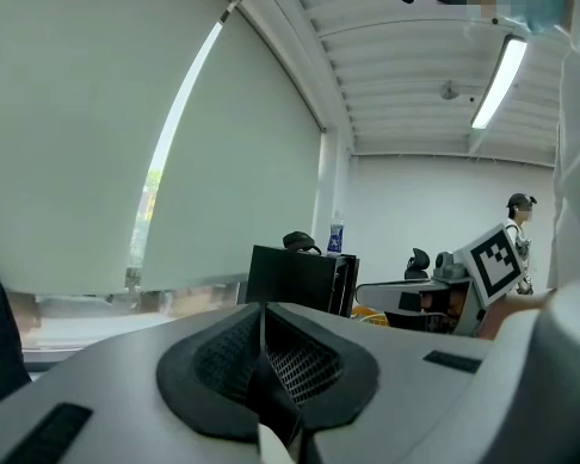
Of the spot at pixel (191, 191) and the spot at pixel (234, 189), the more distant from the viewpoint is the spot at pixel (234, 189).
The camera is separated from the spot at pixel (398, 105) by 78.9 inches.
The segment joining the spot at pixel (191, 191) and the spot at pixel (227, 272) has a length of 19.7 inches.
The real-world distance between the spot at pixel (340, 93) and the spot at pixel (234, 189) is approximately 84.1 inches.
